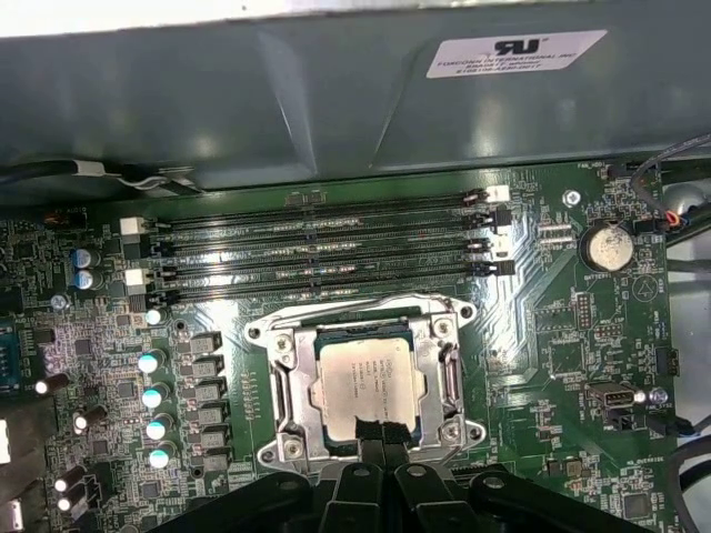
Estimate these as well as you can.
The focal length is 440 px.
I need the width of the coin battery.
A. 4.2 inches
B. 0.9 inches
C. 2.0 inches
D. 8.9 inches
B
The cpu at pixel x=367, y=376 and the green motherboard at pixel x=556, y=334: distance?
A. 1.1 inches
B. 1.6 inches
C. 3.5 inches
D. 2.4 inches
C
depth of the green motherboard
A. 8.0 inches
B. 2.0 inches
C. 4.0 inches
A
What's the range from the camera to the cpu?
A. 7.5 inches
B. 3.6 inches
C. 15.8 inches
A
